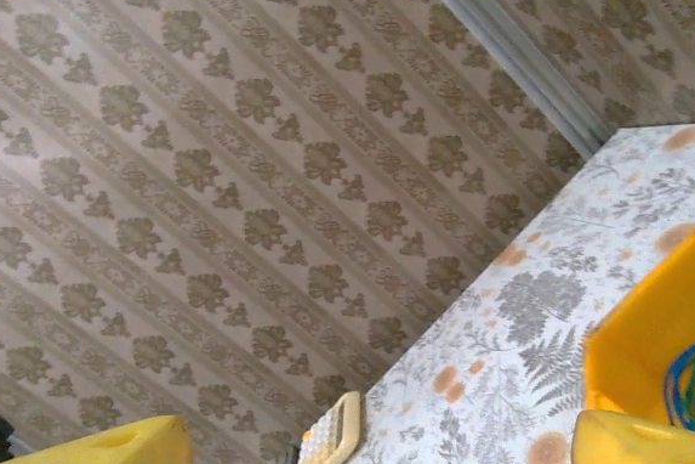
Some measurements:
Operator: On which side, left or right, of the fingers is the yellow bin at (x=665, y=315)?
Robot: Right, no doubt.
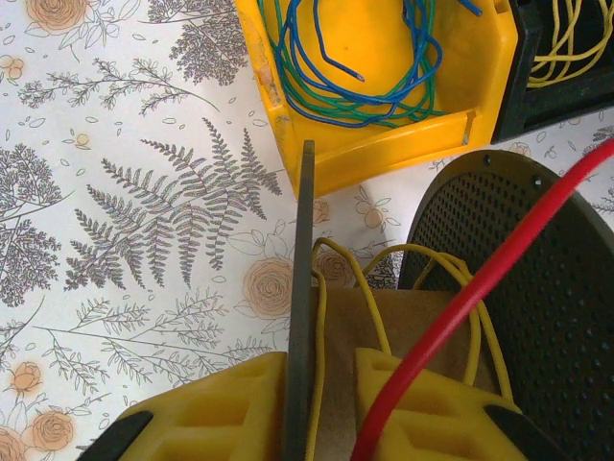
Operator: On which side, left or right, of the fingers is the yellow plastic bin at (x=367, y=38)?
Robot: Right, no doubt.
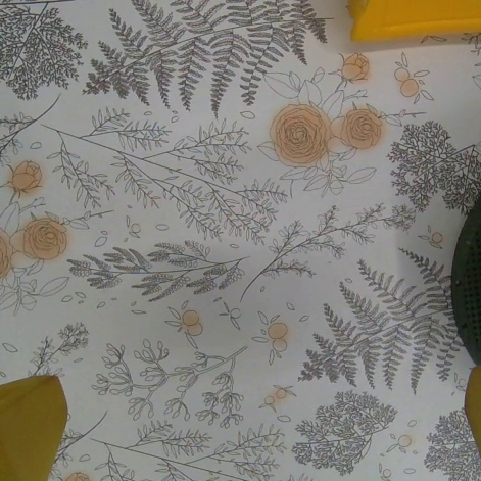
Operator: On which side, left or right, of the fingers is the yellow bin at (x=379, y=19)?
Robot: Right, no doubt.
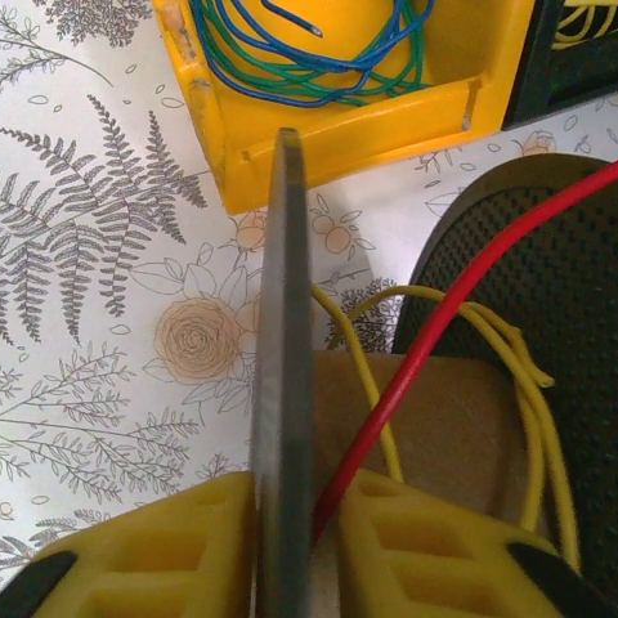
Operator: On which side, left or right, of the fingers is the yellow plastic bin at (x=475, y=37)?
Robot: Right, no doubt.
